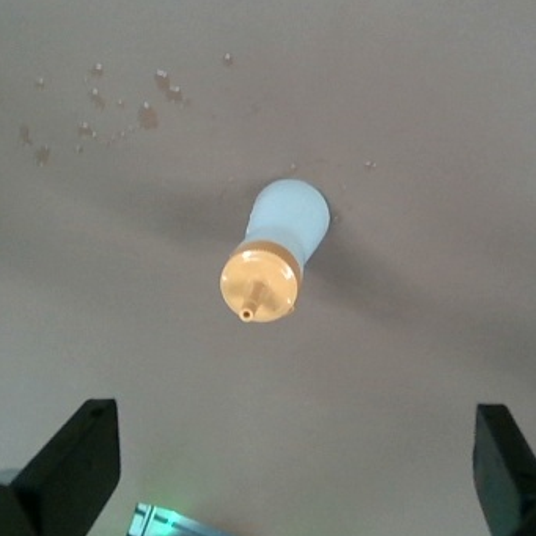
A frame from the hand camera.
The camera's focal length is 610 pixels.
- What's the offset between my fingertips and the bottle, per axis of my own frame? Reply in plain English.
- Should be 0.027 metres to the left, 0.004 metres up and 0.331 metres forward.
